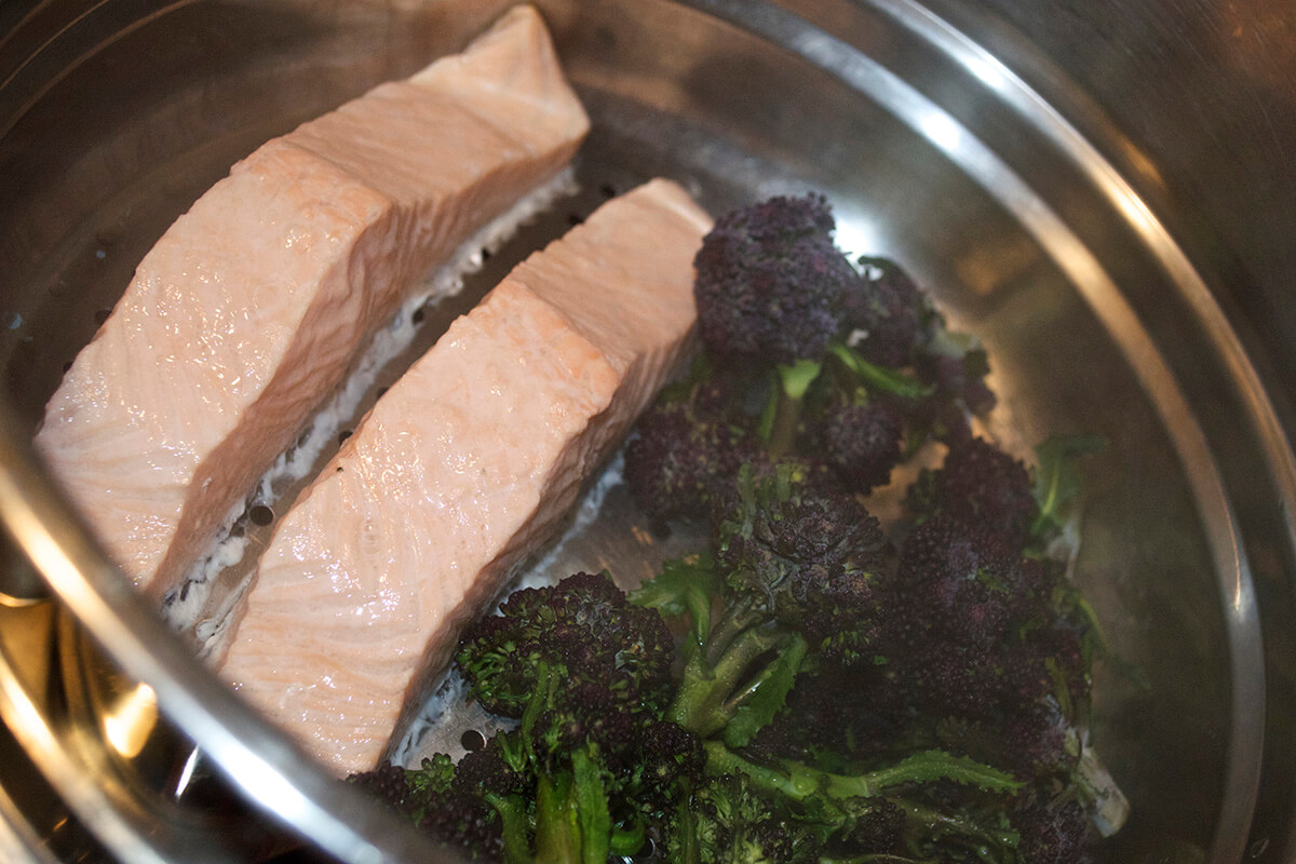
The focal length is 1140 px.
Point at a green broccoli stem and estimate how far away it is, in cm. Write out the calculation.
Pixel: (856, 785)
Endpoints: (706, 767), (1020, 783)
Apparent size = √((1020 - 706)² + (783 - 767)²) = 314 px
Real size ≈ 6.0 cm
Distance from the camera = focal length · real size / apparent size = 1140 · 6.0 / 314 = 21.8 cm
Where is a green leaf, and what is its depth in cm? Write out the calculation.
Pixel: (766, 694)
Endpoints: (731, 746), (804, 637)
Apparent size = √((804 - 731)² + (746 - 637)²) = 131 px
Real size ≈ 2.5 cm
Distance from the camera = focal length · real size / apparent size = 1140 · 2.5 / 131 = 21.8 cm
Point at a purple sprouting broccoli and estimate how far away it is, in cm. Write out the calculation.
Pixel: (770, 597)
Endpoints: (687, 727), (837, 494)
Apparent size = √((837 - 687)² + (727 - 494)²) = 277 px
Real size ≈ 5.4 cm
Distance from the camera = focal length · real size / apparent size = 1140 · 5.4 / 277 = 22.2 cm
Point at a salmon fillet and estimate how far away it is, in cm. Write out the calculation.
Pixel: (464, 475)
Endpoints: (272, 719), (687, 196)
Apparent size = √((687 - 272)² + (719 - 196)²) = 668 px
Real size ≈ 13.0 cm
Distance from the camera = focal length · real size / apparent size = 1140 · 13.0 / 668 = 22.2 cm
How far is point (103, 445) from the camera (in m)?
0.214
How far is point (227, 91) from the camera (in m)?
0.256
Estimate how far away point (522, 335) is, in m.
0.230
